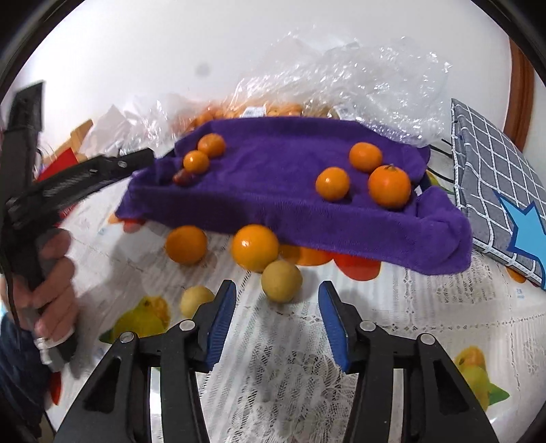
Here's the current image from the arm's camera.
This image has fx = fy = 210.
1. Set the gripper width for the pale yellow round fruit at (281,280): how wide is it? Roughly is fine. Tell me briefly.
Around 3cm across.
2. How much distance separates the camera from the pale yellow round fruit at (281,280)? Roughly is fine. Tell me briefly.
13cm or so.
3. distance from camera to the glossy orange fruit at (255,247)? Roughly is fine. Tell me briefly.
I'd estimate 14cm.
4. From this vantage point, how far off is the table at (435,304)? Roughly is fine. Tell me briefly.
Estimated at 12cm.
